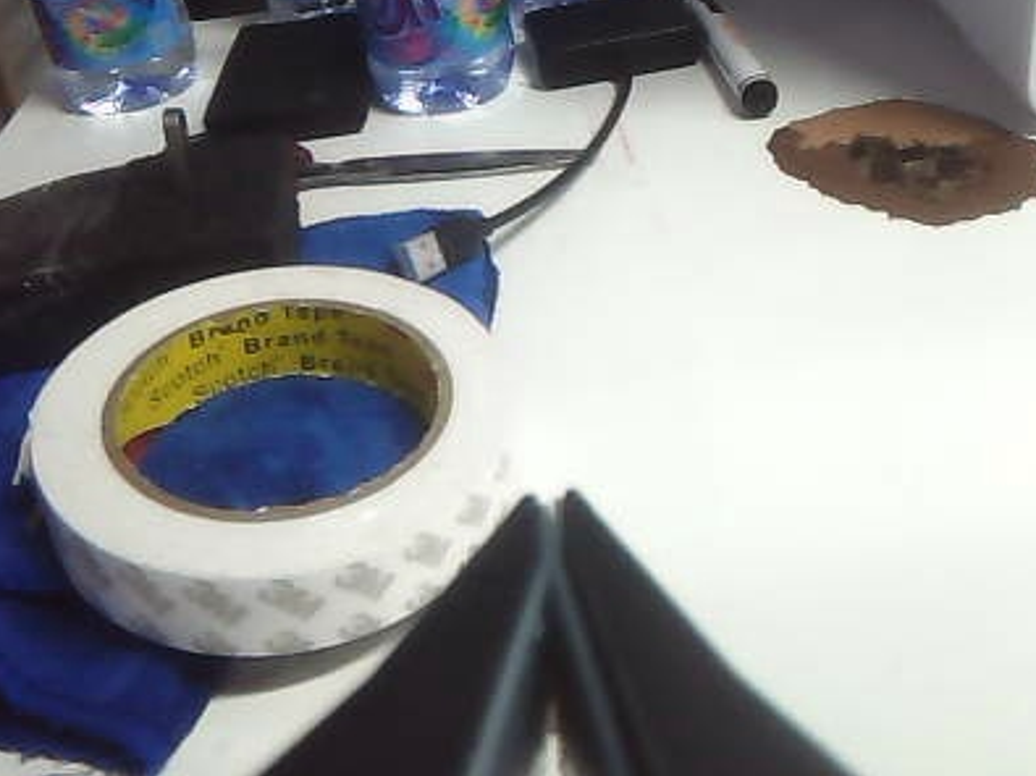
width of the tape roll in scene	109 millimeters.
